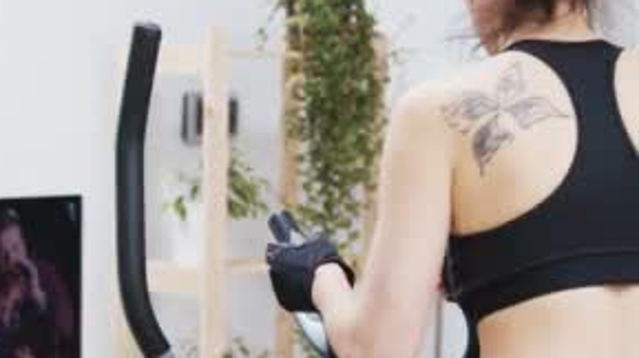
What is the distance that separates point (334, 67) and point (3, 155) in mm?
777

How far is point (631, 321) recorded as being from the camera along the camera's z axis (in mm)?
1902

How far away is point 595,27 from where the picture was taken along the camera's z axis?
6.81 feet

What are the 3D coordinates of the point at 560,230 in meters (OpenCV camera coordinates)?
(0.24, 0.05, 1.87)

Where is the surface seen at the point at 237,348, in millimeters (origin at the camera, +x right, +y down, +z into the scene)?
(-193, 399, 4412)

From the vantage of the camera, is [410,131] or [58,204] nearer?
[410,131]

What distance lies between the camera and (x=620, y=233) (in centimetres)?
189

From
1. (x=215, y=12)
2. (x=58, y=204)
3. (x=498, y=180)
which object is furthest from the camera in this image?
(x=215, y=12)

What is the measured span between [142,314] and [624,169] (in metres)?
0.62

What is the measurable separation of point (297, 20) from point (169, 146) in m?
0.40

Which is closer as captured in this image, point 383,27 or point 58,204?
point 58,204

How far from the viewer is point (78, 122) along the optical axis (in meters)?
4.01

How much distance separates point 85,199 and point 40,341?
0.55 meters

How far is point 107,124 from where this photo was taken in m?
4.07

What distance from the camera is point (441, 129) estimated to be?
1.90m

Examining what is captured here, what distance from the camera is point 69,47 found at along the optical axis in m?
3.98

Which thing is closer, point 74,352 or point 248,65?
point 74,352

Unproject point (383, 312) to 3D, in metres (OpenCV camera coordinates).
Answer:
(0.07, 0.14, 1.91)

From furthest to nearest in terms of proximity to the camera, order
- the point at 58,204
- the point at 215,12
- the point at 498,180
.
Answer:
the point at 215,12 > the point at 58,204 > the point at 498,180

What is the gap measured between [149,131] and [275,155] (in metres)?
0.45

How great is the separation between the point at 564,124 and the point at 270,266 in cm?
45

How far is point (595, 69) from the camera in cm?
195

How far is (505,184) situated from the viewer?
189 centimetres
